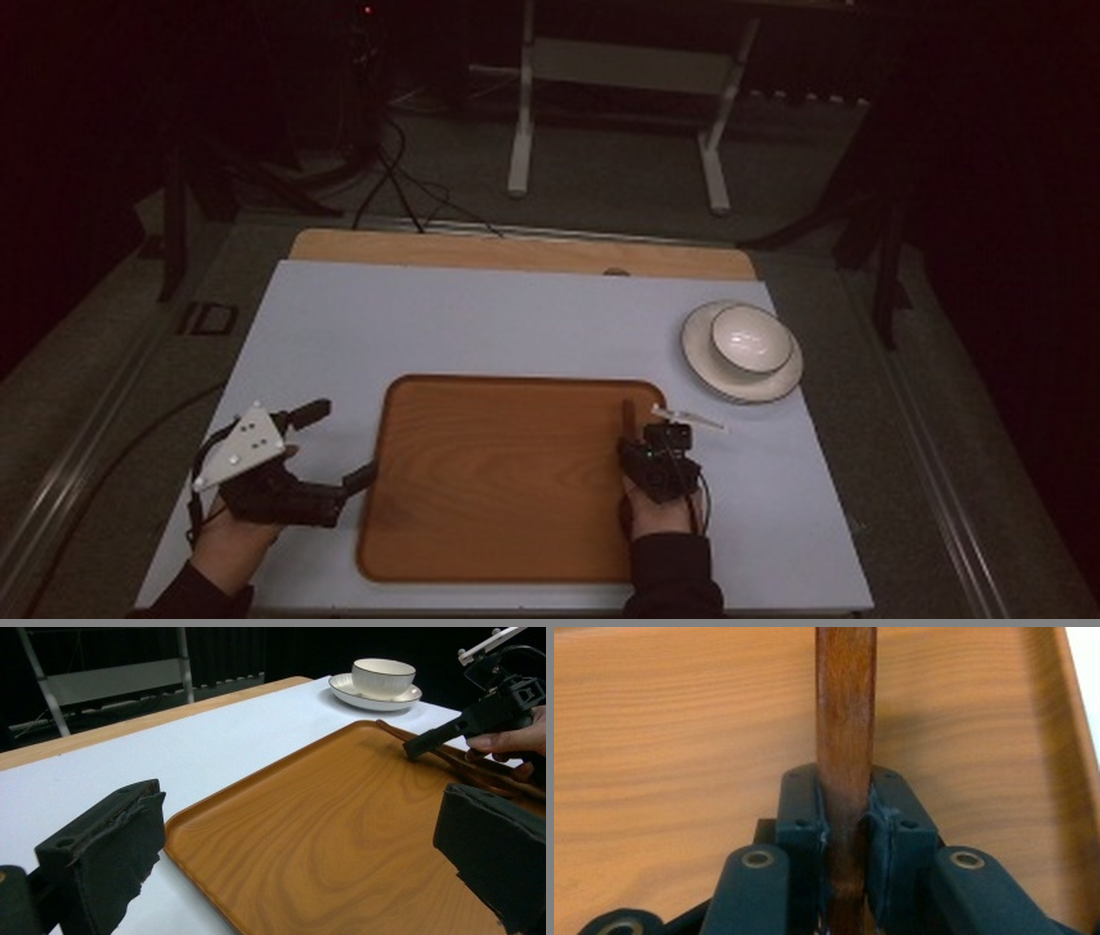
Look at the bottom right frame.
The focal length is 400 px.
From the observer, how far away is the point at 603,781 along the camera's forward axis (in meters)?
0.141

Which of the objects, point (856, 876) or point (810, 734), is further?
point (810, 734)

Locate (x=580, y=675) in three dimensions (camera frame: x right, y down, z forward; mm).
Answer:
(-109, -47, 167)

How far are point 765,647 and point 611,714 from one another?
0.068m

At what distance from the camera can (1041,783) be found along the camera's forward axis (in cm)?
11.2

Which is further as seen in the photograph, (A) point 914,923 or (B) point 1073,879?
(B) point 1073,879

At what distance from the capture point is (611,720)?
0.500ft

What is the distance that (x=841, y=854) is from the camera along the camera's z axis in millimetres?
82

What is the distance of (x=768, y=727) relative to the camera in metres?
0.137

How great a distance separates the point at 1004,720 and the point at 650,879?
121 mm

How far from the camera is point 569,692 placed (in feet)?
0.536

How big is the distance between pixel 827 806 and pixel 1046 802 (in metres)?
0.065

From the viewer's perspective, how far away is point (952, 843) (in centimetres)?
11.1

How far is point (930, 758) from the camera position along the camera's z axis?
12.2cm

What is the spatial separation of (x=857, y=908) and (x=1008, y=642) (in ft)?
0.332

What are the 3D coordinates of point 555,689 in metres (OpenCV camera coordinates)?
(-0.121, -0.041, 0.166)

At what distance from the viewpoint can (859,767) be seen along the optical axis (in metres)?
0.080

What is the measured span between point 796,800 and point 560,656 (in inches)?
6.36

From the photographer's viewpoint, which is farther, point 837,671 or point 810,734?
point 810,734

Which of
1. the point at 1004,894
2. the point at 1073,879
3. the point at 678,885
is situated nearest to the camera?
the point at 1004,894

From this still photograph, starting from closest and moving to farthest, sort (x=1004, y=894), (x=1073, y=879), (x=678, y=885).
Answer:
(x=1004, y=894), (x=1073, y=879), (x=678, y=885)

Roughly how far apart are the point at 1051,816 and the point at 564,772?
6.58 inches

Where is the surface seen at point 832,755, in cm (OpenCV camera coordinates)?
(0.1, -0.5, 8.0)
